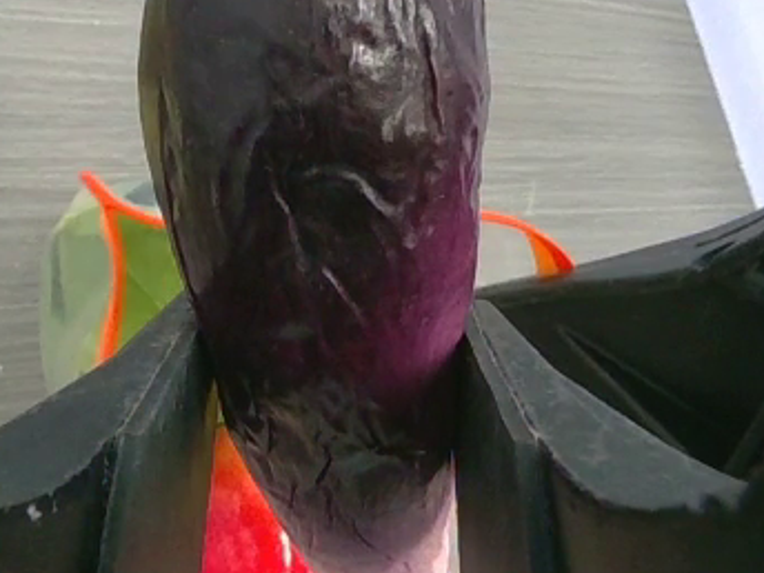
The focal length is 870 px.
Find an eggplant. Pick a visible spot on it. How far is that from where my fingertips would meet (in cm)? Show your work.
Where the fingertips would meet: at (327, 318), depth ≈ 14.9 cm
Eggplant: at (316, 107), depth ≈ 9.3 cm
Forward = object depth - fingertip depth = 9.3 - 14.9 = -5.6 cm
Right of the fingertips ≈ 0.0 cm
Down from the fingertips ≈ -2.9 cm
Straight-line distance = √(forward² + right² + down²) = √((-5.6)² + 0.0² + (-2.9)²) = 6.3 cm
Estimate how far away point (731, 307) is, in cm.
16.8
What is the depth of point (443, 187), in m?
0.10
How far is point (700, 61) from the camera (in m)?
0.74
